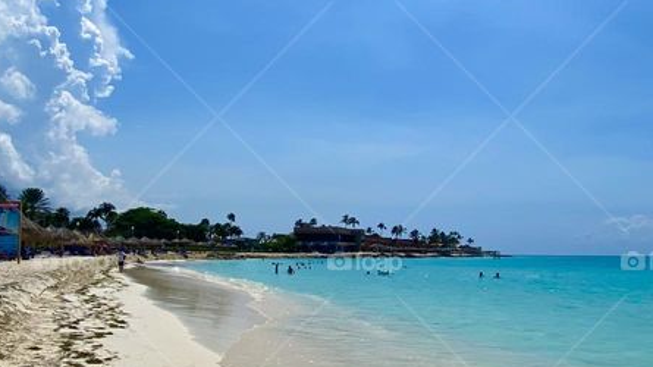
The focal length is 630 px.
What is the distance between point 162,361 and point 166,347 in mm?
1892

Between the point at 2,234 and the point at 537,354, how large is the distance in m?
42.4

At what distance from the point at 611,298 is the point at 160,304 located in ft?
87.1

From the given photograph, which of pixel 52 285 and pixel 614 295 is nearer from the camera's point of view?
pixel 52 285

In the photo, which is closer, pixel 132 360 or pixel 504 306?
pixel 132 360

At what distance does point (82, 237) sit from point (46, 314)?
64.0m

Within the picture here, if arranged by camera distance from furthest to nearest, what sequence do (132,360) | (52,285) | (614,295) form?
(614,295) → (52,285) → (132,360)

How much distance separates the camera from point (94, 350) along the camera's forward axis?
12135mm

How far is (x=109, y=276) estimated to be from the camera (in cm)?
4304

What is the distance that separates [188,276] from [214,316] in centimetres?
3264

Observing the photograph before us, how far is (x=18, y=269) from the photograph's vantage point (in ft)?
101

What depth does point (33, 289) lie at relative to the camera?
838 inches

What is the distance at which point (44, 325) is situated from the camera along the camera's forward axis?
15295mm

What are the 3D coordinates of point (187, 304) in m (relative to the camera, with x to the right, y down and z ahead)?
(-5.68, 5.01, 25.64)

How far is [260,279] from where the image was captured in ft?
177

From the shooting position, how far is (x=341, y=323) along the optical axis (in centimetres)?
2034

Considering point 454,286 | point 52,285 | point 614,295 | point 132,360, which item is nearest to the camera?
point 132,360

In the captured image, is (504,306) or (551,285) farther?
(551,285)

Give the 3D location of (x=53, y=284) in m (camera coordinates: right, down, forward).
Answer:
(-11.48, 4.32, 26.62)

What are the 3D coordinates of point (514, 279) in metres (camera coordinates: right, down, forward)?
(19.89, 10.38, 66.32)

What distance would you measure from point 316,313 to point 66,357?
1356 centimetres

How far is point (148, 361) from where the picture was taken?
37.2ft

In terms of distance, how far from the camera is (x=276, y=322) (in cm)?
2047
